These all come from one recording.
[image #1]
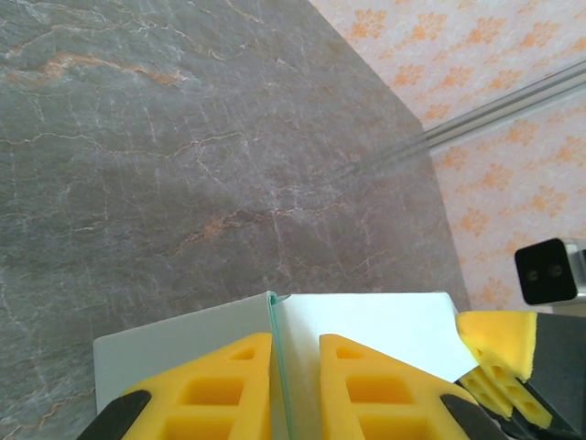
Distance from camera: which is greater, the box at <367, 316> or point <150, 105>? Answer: point <150, 105>
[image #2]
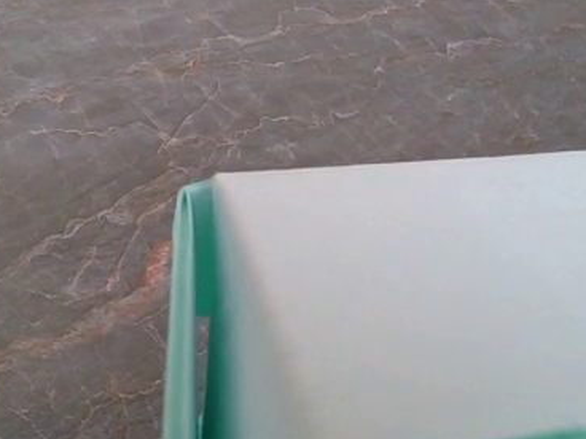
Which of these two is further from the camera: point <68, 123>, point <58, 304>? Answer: point <68, 123>
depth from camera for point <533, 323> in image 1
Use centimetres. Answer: 18.0
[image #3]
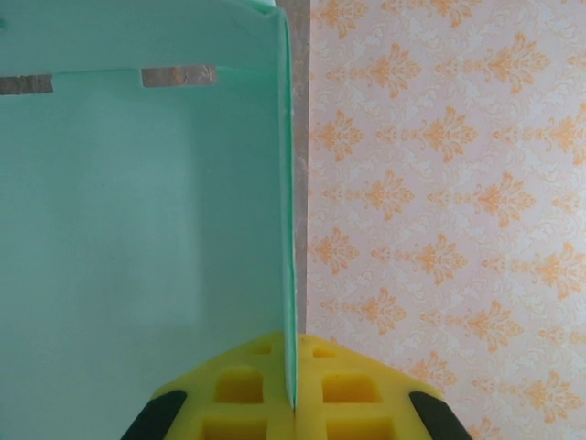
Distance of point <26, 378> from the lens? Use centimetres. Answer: 14.2
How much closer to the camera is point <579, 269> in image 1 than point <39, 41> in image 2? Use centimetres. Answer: 6.4
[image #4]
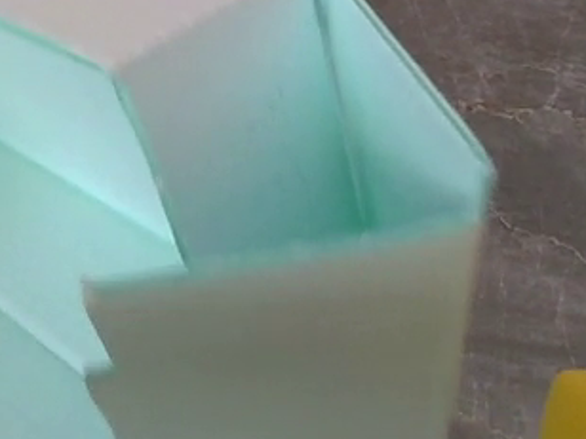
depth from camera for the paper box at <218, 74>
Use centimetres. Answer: 8.9
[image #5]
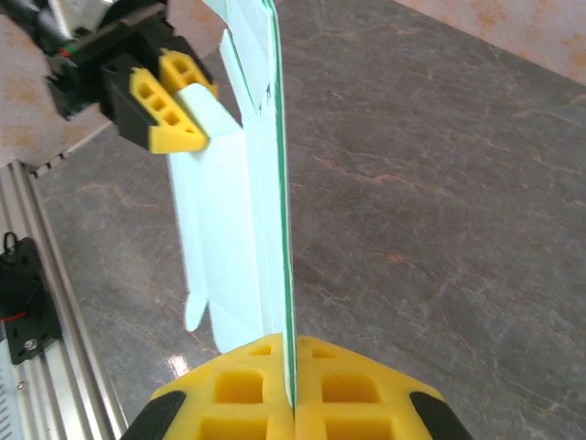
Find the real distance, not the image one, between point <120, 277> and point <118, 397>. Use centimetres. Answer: 15.7
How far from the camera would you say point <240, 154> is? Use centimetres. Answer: 24.0
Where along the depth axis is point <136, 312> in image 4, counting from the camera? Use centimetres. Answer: 7.7
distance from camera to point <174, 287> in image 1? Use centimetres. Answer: 17.8
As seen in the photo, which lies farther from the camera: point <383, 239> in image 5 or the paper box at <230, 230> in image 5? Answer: point <383, 239> in image 5
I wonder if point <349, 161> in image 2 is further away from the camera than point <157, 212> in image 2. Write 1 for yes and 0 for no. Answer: 1
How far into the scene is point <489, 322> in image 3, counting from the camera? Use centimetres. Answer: 40.7
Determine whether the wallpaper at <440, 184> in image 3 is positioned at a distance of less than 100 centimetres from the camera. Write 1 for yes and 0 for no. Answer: 1
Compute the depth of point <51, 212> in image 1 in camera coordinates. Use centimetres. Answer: 14.4
